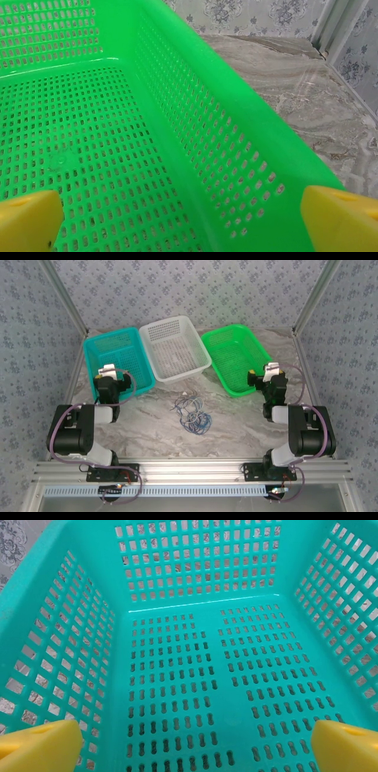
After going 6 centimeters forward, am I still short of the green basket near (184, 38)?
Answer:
yes
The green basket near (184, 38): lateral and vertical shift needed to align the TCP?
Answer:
0.4 centimeters to the right and 3.6 centimeters up should do it.
